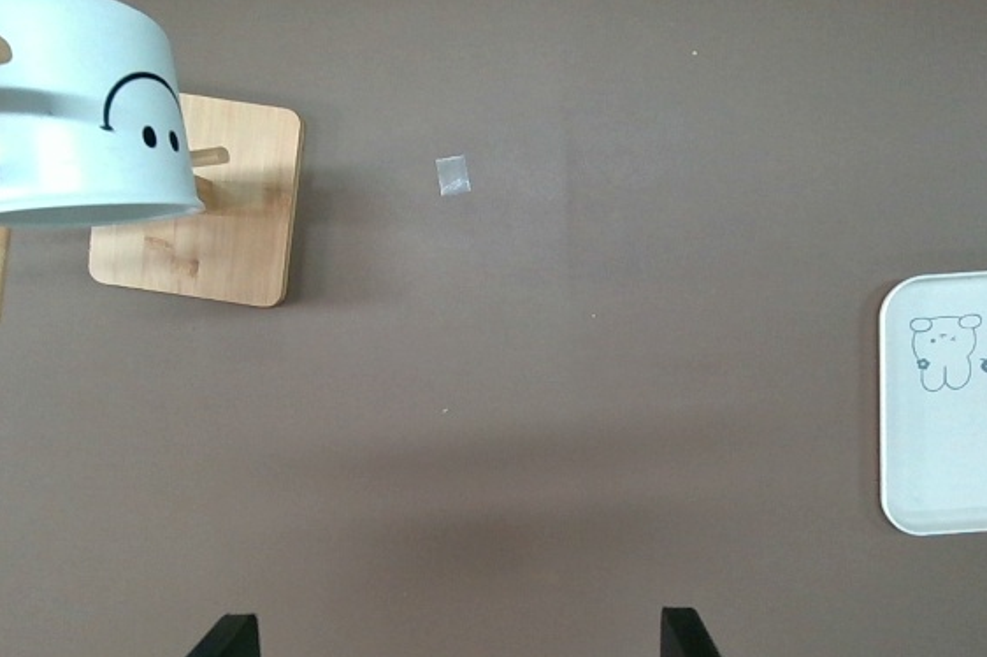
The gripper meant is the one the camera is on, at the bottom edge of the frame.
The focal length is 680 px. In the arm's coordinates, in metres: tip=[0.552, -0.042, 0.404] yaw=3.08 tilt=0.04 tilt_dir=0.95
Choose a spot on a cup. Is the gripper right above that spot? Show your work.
Cup: at (71, 132)
Spot straight below the gripper: (507, 382)
Error right in the image ≈ -0.169 m
Error up in the image ≈ 0.148 m
Image right, in the arm's axes = (cos(yaw), sin(yaw)) = (cos(3.08), sin(3.08)) = (-0.998, 0.062)
Image up, in the arm's axes = (-sin(yaw), cos(yaw)) = (-0.062, -0.998)
Move = error right × image right + error up × image up = -0.169 × (-0.998, 0.062) + 0.148 × (-0.062, -0.998) = (0.159, -0.158) m
New position = tip + move = (0.552, -0.042) + (0.159, -0.158) = (0.711, -0.200) m
Distance to move = √(0.159² + (-0.158)²) = 0.224 m
Lined up (within 0.02 m)? 0.224 ≥ 0.02, so no
